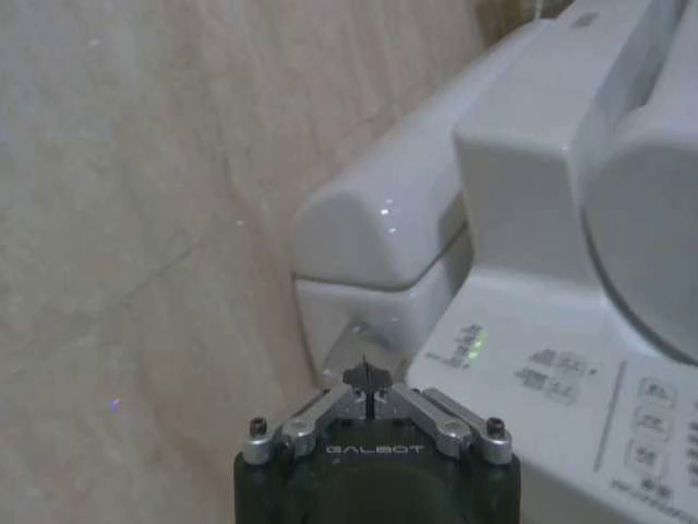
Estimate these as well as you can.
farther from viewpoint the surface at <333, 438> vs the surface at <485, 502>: The surface at <333, 438>.
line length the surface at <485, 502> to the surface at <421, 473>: 0.020 m.
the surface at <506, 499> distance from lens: 0.108 m.
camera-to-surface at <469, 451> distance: 0.122 m.
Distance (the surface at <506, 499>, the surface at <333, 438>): 0.061 m.
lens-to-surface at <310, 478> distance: 0.112 m.
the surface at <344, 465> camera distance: 0.116 m.
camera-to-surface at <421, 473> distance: 0.111 m.
